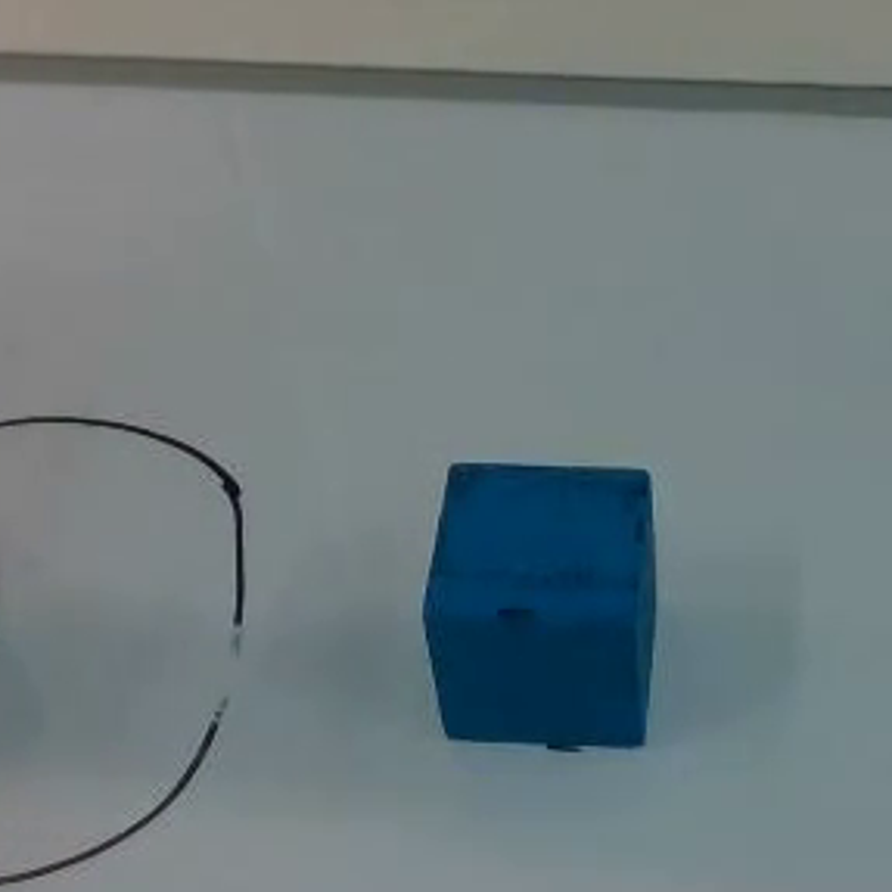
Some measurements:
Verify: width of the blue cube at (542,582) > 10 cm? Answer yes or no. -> No
